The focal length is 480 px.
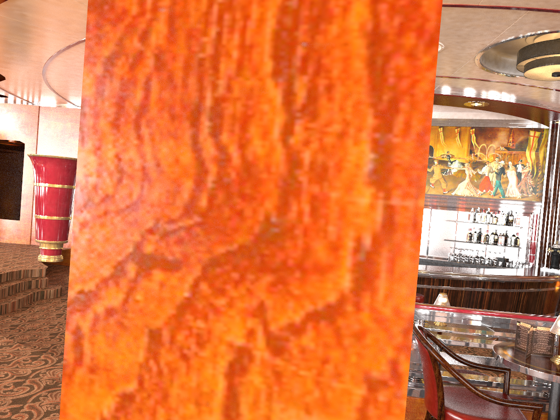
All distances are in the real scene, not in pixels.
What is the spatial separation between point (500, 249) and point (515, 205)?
34.7 inches

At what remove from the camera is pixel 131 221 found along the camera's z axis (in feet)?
1.57

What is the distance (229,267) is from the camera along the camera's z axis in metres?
0.46

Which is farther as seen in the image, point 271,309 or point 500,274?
point 500,274

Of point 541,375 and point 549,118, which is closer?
point 541,375

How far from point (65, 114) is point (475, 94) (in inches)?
339

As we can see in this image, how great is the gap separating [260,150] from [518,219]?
374 inches

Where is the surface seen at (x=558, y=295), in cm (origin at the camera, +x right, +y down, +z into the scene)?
(461, 131, 803)

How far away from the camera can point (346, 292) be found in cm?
43

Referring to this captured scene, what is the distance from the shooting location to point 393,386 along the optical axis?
43 centimetres

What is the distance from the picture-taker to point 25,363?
3.83m

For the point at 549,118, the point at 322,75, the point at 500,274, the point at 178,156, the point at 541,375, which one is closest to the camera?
the point at 322,75

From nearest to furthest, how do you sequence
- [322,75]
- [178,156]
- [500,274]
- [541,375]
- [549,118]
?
[322,75], [178,156], [541,375], [500,274], [549,118]

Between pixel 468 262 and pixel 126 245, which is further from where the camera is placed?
pixel 468 262

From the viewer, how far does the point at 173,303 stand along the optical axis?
469 mm

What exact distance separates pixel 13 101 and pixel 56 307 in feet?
19.8

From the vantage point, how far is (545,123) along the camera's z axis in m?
8.28

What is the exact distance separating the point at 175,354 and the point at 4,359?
13.5 ft

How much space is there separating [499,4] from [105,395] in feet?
14.7

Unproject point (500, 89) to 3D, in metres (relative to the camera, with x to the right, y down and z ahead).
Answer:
(3.01, -1.73, 6.60)

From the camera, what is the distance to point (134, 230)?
18.8 inches

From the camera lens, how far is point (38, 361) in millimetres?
3898

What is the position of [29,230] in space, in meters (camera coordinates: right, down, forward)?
(-5.70, 0.31, 11.05)
